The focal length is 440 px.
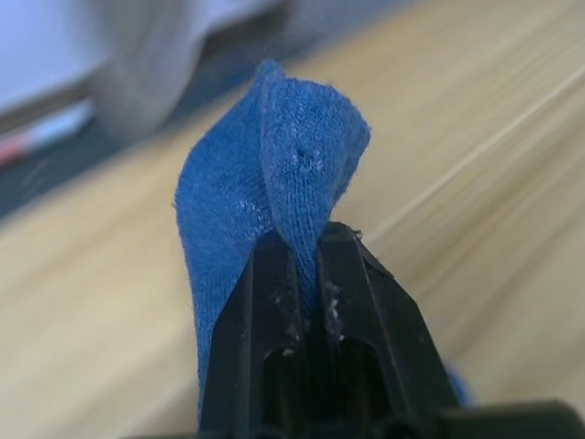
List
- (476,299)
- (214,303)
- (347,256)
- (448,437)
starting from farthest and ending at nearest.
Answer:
(476,299) > (214,303) > (347,256) > (448,437)

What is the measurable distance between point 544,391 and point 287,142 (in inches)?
5.60

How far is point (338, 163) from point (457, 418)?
0.173 ft

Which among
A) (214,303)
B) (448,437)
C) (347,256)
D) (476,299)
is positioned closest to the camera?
(448,437)

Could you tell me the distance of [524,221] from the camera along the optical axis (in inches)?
8.26

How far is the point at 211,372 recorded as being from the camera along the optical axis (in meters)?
0.063

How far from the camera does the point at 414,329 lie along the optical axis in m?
0.067

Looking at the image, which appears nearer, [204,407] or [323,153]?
[204,407]

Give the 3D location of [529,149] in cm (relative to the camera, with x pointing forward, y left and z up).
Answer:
(23.3, -12.6, 3.7)

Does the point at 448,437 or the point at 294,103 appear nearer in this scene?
the point at 448,437

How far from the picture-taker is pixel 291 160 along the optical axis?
3.46 inches

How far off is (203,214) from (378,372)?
0.233 feet

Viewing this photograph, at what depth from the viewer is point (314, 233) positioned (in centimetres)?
8.4

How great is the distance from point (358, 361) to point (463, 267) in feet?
0.486

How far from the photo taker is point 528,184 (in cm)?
22.2

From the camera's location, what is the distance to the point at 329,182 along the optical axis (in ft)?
0.290

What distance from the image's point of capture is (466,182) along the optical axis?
220mm

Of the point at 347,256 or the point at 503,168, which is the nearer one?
the point at 347,256

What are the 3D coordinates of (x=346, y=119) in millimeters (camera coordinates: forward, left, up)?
(96, -12, 22)

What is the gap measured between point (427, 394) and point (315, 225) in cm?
3.6

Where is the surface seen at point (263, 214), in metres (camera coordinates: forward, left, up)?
(0.101, 0.007, 0.001)

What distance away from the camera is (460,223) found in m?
0.207

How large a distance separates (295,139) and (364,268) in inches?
1.21
